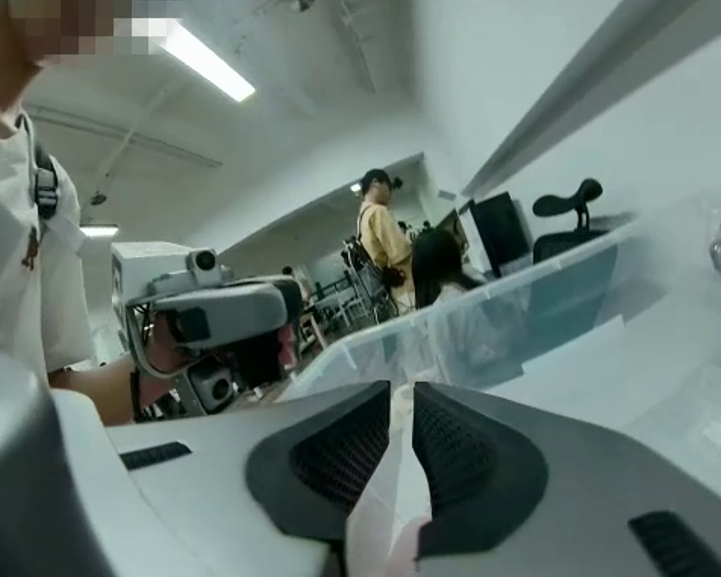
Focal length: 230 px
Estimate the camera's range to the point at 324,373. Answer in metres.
0.287 m

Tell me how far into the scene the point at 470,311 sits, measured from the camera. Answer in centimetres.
26.2 cm

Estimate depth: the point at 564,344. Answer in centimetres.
23.4 cm

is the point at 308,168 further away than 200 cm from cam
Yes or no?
yes

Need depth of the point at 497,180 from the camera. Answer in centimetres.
157.2 cm

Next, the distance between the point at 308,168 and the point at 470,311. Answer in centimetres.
316.5 cm

